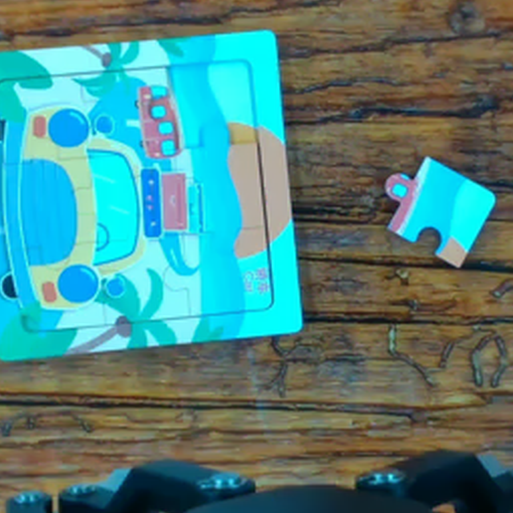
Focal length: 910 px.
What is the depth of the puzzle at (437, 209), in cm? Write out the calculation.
True size ≈ 5.1 cm
Edges: (386, 181), (478, 231)
Size in the image = sqrt((478 - 386)^2 + (231 - 181)^2) = 105 px
Distance from the camera = focal length * true size / size in the image = 910 * 5.1 / 105 = 44.2 cm
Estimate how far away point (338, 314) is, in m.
0.446
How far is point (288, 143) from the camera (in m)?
0.445
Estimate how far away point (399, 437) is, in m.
0.447
